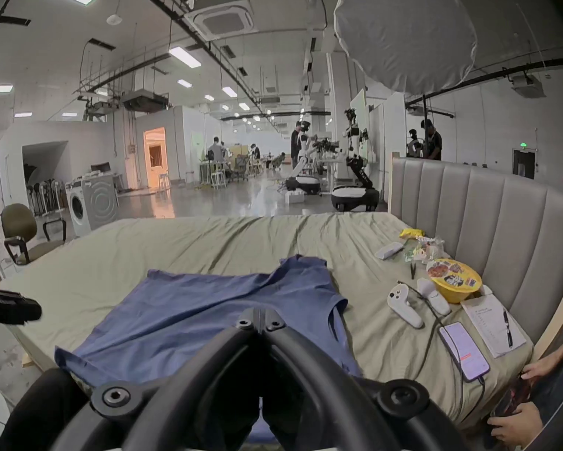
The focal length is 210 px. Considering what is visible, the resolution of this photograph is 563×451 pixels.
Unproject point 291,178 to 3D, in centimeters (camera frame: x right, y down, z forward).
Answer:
(20.5, -95.8, 422.5)

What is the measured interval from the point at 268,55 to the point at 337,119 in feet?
12.48

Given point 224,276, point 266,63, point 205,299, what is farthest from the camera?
point 266,63

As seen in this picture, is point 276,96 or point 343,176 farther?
point 276,96

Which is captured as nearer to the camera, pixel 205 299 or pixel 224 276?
pixel 205 299

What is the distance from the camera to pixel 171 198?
4.85 meters

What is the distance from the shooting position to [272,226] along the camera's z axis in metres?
1.05

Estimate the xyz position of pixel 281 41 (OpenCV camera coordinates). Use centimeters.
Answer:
(16.6, -599.6, 511.9)

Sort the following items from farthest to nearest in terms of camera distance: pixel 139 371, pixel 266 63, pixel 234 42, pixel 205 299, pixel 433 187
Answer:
pixel 266 63 > pixel 234 42 > pixel 433 187 > pixel 205 299 > pixel 139 371

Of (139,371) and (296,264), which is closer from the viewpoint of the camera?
(139,371)

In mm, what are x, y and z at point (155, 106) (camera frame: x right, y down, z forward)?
(-4363, -4216, 5659)

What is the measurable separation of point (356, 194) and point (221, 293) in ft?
8.82

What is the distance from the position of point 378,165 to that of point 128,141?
7914 mm

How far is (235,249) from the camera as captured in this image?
80.1cm

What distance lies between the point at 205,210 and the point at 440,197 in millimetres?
3561

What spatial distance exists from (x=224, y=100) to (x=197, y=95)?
1.05 m

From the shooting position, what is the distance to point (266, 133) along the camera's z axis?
22.868ft

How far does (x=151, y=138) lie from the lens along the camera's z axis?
6.20 m

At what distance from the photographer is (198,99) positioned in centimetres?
646.7

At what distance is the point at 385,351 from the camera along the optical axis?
34.2 centimetres

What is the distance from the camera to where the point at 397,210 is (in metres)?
1.10

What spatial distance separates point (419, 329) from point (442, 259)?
0.958 ft

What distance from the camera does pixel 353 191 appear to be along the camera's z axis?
2903 mm
